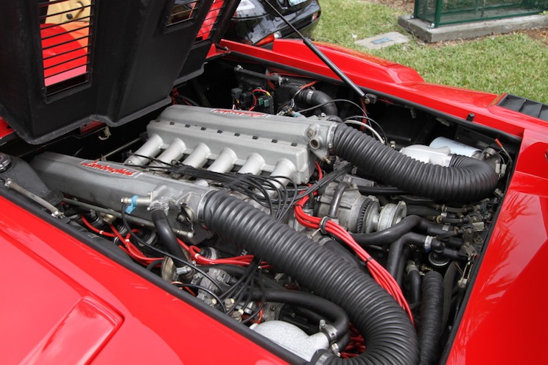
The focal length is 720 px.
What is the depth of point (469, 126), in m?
2.266
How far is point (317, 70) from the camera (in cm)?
259.6
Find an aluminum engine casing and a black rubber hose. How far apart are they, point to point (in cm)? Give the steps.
Aluminum engine casing: at (236, 142), depth ≈ 223.0 cm
Black rubber hose: at (414, 170), depth ≈ 206.1 cm
Difference in the image plane ≈ 52.6 cm
Depth difference = 223.0 − 206.1 = 16.9 cm
Straight-line distance = √(difference in the image plane² + depth difference²) = √(52.6² + 16.9²) = 55.2 cm
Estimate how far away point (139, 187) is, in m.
2.030
